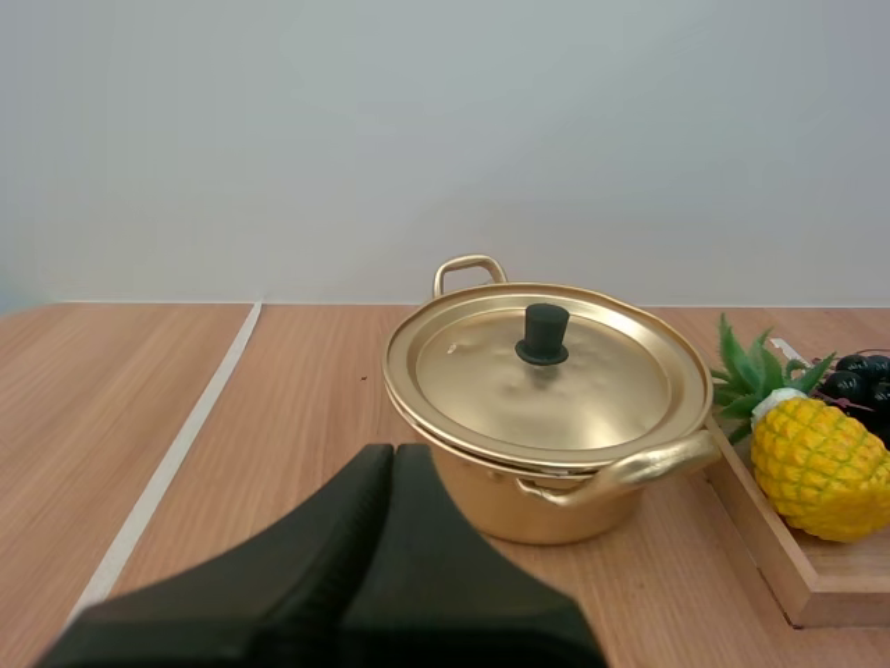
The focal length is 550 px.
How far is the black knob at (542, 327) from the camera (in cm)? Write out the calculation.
Physical size ≈ 3.2 cm
Opposite edges: (541, 365), (543, 304)
Size in pixels = √((543 − 541)² + (365 − 304)²) = 61 px
Distance = focal length × physical size / size in pixels = 550 × 3.2 / 61 = 28.9 cm
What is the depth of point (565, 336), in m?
0.307
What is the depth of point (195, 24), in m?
0.378
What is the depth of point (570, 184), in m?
0.448
